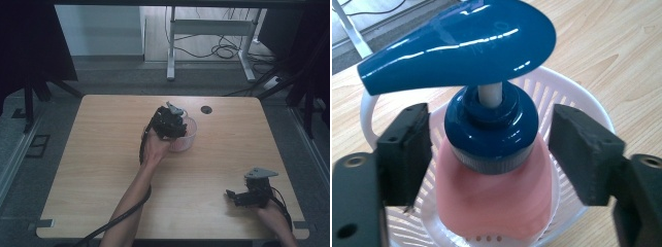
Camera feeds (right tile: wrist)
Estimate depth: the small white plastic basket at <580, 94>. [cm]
Close to 14.6 centimeters.
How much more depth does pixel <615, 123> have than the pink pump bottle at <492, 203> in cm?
Approximately 13.8 centimeters.
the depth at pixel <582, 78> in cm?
Maybe 27.7 centimeters.
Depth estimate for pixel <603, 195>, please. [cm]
About 8.0 centimeters.
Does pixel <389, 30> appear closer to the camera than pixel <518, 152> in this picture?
no
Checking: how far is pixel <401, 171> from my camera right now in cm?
7.2 centimeters or so.
